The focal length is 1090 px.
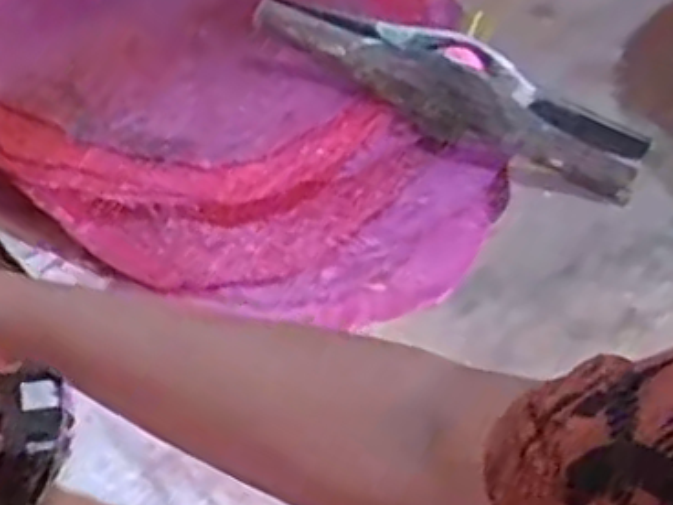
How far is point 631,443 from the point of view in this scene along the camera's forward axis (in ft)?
1.167

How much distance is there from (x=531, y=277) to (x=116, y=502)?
34.4 centimetres

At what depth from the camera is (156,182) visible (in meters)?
0.794

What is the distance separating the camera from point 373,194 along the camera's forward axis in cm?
84.9

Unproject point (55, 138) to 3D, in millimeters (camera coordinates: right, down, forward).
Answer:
(-212, -86, 802)

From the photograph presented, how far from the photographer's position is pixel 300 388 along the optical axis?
0.502 m

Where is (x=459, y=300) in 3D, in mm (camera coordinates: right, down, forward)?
(86, 34, 784)

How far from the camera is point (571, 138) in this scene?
878 mm

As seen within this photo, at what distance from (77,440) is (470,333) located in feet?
0.922

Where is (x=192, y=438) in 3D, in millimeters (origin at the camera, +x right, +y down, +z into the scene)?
(-71, 92, 531)

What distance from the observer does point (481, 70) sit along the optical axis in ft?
2.828

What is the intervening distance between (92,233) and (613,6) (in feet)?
2.272

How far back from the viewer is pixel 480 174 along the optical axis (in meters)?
0.873

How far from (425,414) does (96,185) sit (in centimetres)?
38.5

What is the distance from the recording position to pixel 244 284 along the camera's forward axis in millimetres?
785

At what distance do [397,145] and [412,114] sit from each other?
1.06 inches

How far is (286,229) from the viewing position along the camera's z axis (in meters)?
0.812

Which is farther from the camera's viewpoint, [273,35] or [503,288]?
[273,35]

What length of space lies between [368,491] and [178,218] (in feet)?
1.180
